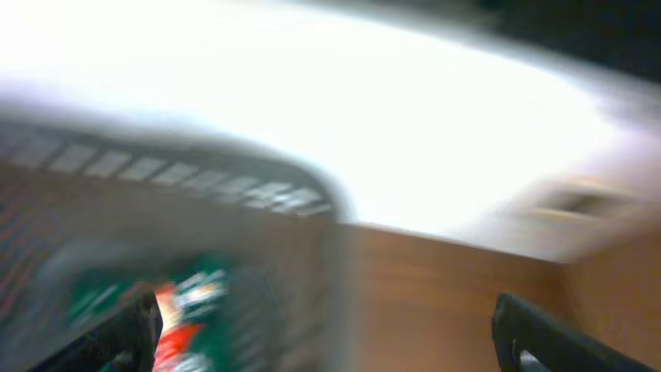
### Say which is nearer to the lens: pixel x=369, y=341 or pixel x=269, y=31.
pixel x=269, y=31

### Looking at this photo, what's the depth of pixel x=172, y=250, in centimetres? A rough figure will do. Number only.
54

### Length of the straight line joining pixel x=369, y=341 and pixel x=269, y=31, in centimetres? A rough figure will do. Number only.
50

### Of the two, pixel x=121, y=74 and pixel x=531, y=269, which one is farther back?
pixel x=531, y=269

